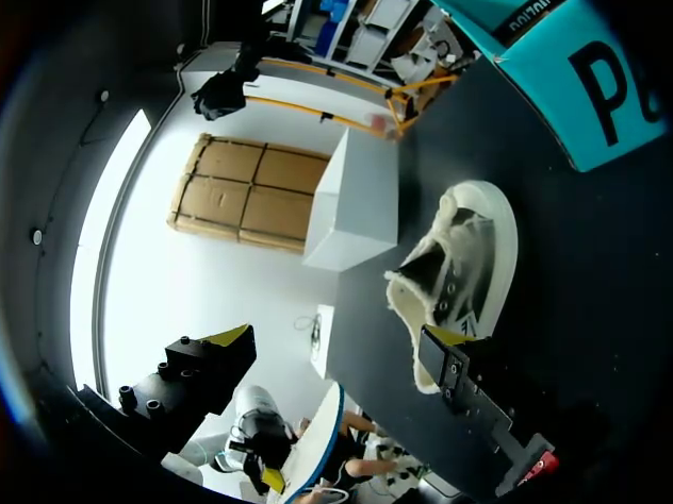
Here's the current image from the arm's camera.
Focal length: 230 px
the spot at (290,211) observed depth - 1.522 m
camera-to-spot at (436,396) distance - 0.246 m
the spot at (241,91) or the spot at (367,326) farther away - the spot at (241,91)
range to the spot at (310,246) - 0.794 m
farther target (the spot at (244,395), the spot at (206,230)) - the spot at (206,230)
